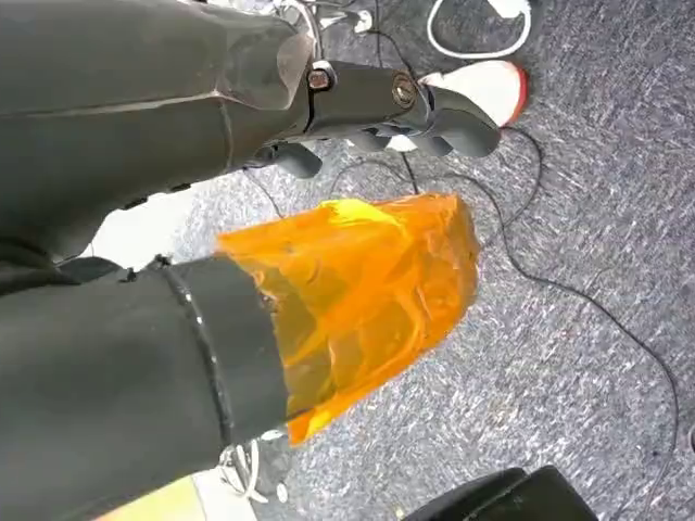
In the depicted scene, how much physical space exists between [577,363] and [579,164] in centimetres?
24.7

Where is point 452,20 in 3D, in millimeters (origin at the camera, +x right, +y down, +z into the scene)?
(162, -372, 708)

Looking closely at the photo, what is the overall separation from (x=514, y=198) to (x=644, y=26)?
0.244 metres

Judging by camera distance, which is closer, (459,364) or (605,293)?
(605,293)

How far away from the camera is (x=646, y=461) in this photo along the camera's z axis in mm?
496

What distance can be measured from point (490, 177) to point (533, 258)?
136 millimetres

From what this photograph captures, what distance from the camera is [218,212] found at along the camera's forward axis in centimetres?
137.6

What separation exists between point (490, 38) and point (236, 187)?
2.686 feet

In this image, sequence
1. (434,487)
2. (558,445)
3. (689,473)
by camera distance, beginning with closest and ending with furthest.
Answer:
1. (689,473)
2. (558,445)
3. (434,487)

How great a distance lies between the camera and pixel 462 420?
2.305 feet

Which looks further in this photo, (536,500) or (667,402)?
(667,402)

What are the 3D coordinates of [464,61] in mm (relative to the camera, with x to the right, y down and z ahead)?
(176, -300, 688)

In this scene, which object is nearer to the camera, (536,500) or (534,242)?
(536,500)

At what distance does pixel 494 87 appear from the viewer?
619mm

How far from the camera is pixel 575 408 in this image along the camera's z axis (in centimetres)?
56.2

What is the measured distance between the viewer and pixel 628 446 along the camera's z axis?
51.2 centimetres

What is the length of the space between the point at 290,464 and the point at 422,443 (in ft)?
1.431

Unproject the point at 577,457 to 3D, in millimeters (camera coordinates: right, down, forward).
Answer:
(290, 249, 562)

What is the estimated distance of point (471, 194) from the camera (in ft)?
2.235

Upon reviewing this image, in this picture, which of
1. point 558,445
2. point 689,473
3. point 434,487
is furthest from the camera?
point 434,487

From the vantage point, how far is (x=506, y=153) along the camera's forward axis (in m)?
0.634

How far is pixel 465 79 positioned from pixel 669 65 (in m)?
0.262

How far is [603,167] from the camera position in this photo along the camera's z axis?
529 millimetres
